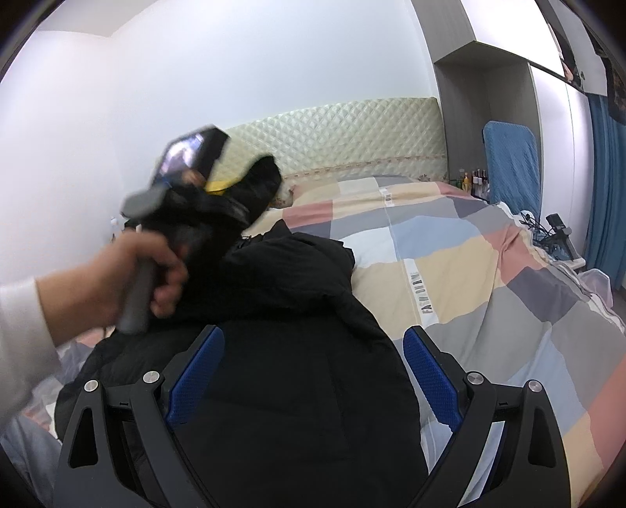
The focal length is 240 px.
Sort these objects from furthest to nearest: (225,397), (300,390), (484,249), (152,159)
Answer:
(152,159) → (484,249) → (300,390) → (225,397)

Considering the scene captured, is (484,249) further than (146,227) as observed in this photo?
Yes

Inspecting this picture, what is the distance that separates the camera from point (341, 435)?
0.596ft

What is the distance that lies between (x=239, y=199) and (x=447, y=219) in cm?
63.1

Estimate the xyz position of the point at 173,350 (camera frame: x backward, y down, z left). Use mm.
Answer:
(-301, 134, 207)

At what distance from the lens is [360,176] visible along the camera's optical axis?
3.523 feet

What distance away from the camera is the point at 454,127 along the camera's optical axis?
102.3 centimetres

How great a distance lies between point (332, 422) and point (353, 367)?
0.261 feet

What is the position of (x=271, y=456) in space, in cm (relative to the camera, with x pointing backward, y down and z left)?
(-15.5, 16.9, 3.4)

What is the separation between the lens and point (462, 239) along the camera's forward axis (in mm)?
531

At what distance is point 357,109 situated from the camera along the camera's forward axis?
1044 millimetres

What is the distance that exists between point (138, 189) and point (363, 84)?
165.7cm

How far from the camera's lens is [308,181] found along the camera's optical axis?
1.17 meters

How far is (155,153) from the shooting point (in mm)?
1268

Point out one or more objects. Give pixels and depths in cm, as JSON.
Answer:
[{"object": "patchwork bed", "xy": [488, 273], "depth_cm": 38.9}, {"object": "black jacket", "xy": [297, 351], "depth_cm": 29.5}]

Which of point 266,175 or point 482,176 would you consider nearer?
point 266,175

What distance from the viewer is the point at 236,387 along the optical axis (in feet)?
0.75

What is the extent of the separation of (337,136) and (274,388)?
1.19m
